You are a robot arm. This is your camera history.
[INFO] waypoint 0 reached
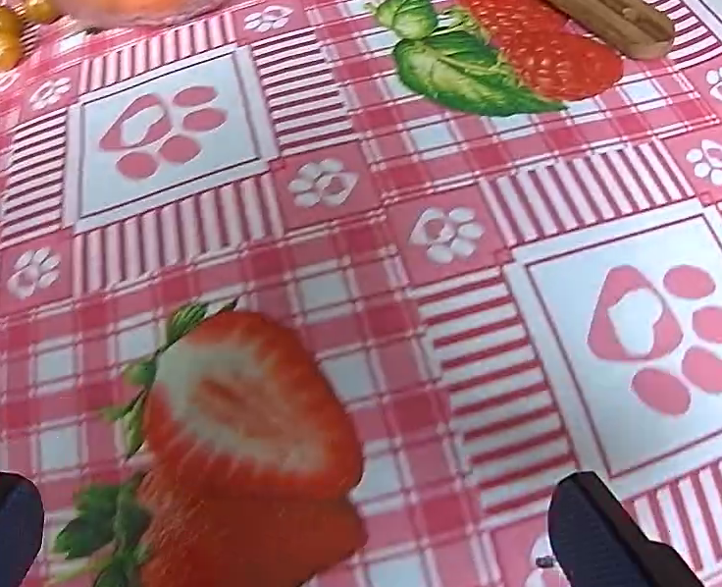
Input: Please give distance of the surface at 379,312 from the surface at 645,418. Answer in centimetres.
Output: 7.5 centimetres
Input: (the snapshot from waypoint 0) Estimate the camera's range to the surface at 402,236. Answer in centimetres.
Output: 16.9 centimetres
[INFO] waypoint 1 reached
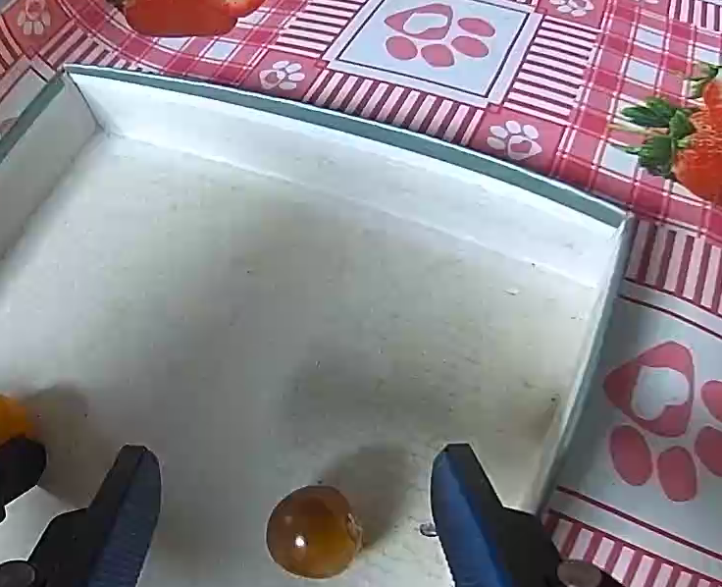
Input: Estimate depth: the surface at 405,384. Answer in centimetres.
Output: 16.5 centimetres
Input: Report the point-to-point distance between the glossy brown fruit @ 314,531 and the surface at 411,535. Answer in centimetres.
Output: 2.9 centimetres
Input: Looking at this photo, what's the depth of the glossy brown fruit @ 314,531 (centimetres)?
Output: 13.1 centimetres
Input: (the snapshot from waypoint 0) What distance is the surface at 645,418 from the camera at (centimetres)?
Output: 13.7 centimetres
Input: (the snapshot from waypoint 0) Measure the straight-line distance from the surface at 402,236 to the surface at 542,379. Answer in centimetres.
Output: 5.6 centimetres
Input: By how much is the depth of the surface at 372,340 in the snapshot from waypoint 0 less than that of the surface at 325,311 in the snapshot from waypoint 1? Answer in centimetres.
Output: 2.4 centimetres
